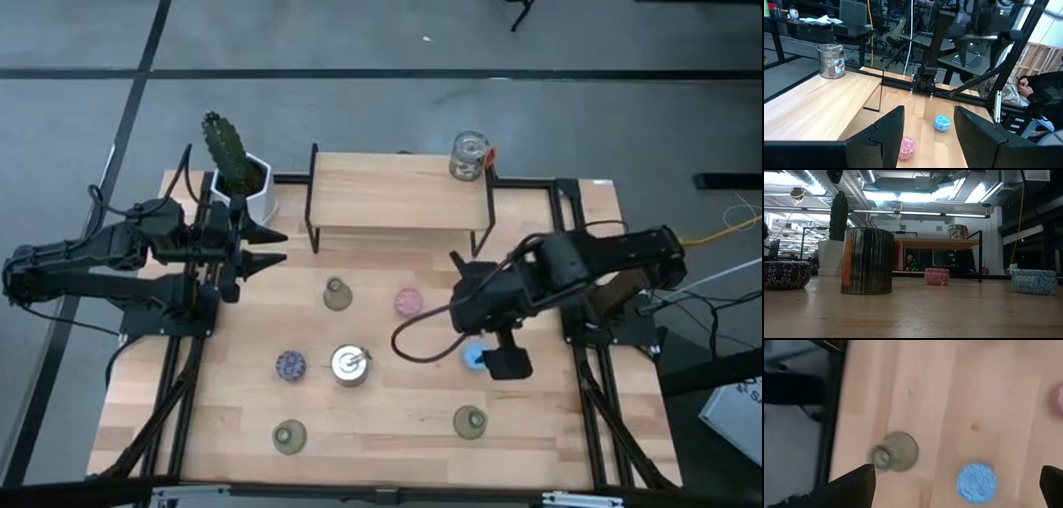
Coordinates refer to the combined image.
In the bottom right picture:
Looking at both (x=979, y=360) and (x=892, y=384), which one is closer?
(x=979, y=360)

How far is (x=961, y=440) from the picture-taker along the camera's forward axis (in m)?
0.385

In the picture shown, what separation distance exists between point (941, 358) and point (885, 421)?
0.143 meters

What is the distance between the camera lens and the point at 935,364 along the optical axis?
397 millimetres

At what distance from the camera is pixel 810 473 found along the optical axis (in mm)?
1282

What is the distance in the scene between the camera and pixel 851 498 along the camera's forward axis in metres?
0.084

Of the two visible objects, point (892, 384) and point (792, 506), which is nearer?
point (792, 506)

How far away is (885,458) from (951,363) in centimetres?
19.0

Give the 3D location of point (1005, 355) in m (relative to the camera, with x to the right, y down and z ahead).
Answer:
(0.148, -0.110, 0.369)

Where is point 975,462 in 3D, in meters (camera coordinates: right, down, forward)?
(0.102, 0.064, 0.379)

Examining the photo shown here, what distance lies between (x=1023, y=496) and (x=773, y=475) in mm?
1377

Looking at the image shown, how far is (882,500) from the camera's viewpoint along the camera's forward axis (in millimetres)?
418

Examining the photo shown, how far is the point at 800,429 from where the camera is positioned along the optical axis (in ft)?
4.254

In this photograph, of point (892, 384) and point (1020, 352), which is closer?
point (1020, 352)

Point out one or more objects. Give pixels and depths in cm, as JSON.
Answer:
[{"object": "round blue holder", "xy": [977, 481], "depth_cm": 34.0}]

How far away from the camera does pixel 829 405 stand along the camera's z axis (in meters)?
0.437

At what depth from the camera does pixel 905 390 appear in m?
0.408

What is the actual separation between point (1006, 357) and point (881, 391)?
216mm
